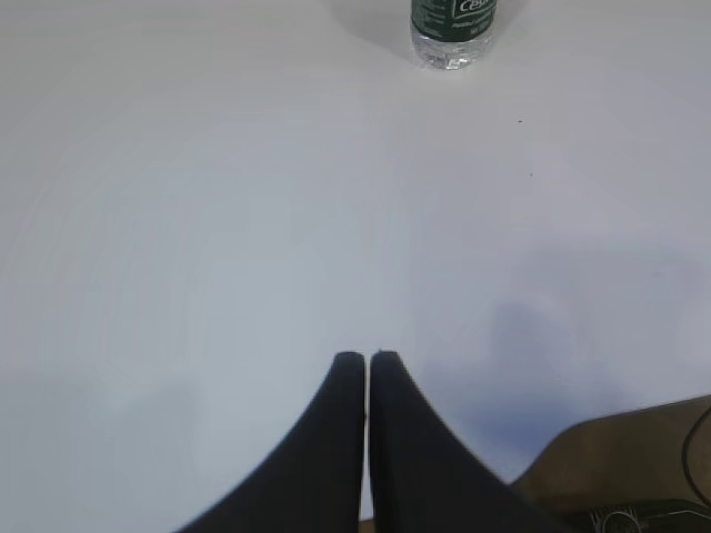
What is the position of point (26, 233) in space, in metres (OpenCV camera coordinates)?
(-0.222, -0.010, 0.370)

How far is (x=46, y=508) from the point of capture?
296mm

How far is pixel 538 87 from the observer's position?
1.282ft

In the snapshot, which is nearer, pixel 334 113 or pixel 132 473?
pixel 132 473

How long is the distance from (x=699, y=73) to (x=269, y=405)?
0.366 meters

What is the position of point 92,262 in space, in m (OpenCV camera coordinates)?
(-0.171, 0.010, 0.357)

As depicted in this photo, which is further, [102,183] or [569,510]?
[102,183]

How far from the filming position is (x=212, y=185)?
1.233 feet

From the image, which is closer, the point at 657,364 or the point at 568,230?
the point at 657,364

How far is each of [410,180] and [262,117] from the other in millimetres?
120

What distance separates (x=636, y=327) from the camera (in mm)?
314

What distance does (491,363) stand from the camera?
0.311 metres

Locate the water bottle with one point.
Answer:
[451, 30]

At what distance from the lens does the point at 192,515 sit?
291 millimetres

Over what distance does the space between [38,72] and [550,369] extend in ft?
1.414

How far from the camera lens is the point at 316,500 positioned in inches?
2.65

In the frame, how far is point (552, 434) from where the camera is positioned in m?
0.293

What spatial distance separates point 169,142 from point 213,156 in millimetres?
36
